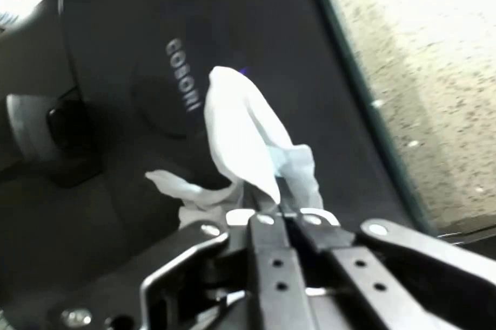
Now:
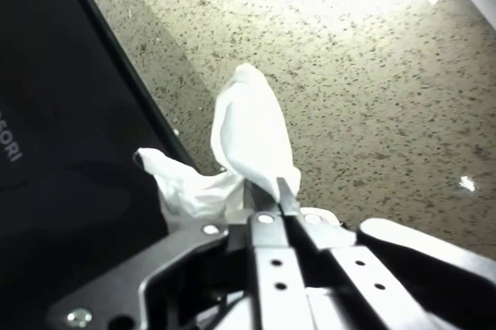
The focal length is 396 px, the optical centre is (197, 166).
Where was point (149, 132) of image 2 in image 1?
[346, 100]
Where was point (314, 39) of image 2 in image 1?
out of view
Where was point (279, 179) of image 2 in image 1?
moved
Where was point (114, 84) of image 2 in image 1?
[313, 38]
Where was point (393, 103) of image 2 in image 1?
out of view
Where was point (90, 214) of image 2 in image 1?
hidden
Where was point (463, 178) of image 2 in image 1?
out of view
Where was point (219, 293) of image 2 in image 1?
moved
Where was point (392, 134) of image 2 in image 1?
out of view
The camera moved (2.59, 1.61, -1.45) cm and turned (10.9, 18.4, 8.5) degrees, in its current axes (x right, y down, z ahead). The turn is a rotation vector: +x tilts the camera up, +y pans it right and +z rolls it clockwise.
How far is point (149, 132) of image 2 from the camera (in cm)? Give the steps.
Same point in image 1: (346, 100)
Lens distortion: small
With the camera's turn undone = (346, 100) rotated by (-10.9, -18.4, -8.5) degrees = (206, 167)
Disparity in x = 206 - 149 = 57 px
Pixels from centre = 206 - 197 = 9 px
Depth = (focal length · move right - pixels from centre · move ahead) / disparity = (396 · 2.59 - 9 · (-1.45)) / 57 = (1025.64 - (-13.05)) / 57 = 1038.69 / 57 = 18.2 cm
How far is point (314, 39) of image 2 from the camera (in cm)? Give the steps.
Same point in image 1: out of view, so can't triangulate
Estimated depth ≈ 43.3 cm
